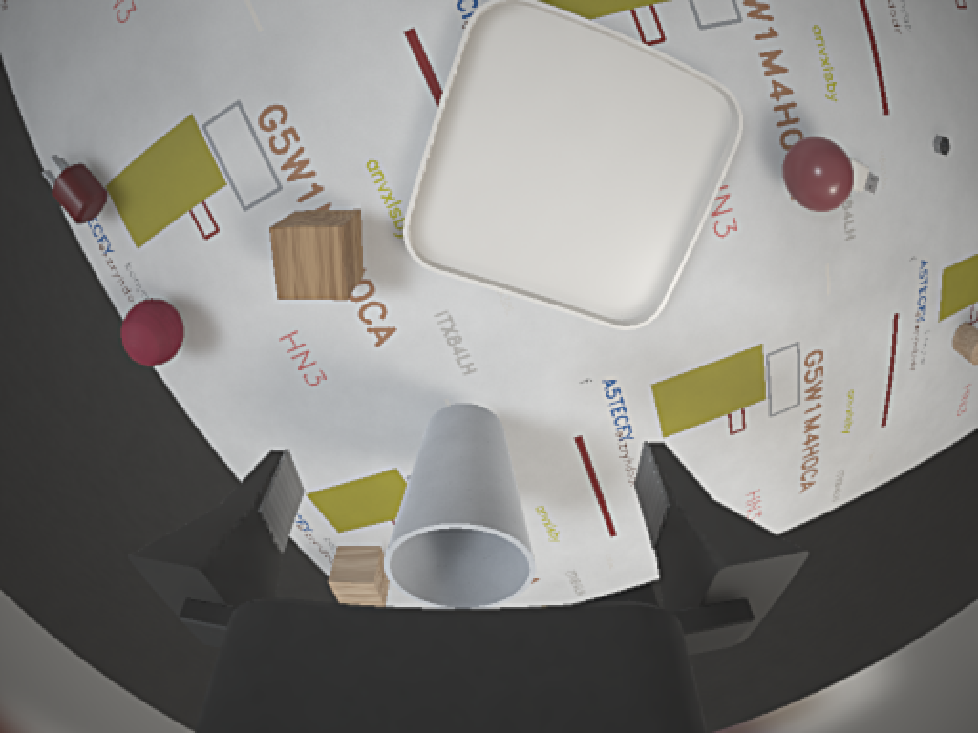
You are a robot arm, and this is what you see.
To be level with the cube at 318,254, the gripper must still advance 4.6in.
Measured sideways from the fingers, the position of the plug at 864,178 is 9.4in right.
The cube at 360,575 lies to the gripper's left.
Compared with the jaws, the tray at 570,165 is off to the right.
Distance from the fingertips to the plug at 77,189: 11.1in.
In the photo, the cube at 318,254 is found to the left of the gripper.
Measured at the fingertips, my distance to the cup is 3.9in.
